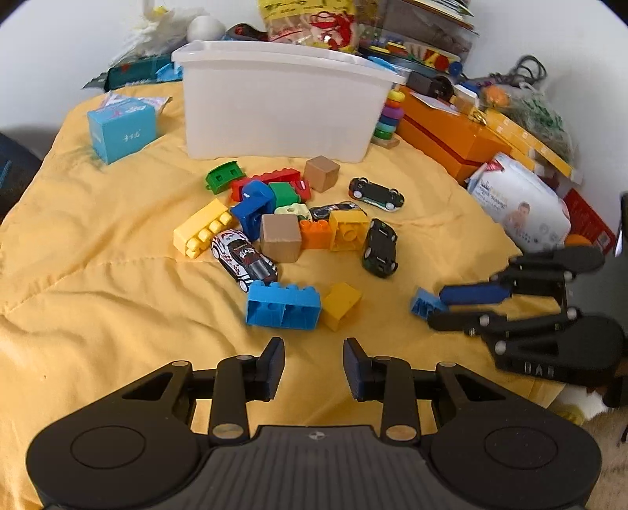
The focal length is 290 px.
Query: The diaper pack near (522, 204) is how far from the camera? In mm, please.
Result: 330 mm
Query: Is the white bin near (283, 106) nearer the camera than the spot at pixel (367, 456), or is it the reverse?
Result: the spot at pixel (367, 456)
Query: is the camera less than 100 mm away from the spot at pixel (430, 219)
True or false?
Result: false
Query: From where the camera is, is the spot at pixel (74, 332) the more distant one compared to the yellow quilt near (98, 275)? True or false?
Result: false
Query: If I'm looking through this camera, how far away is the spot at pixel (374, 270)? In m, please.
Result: 0.247 m
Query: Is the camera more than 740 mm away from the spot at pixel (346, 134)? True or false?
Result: false
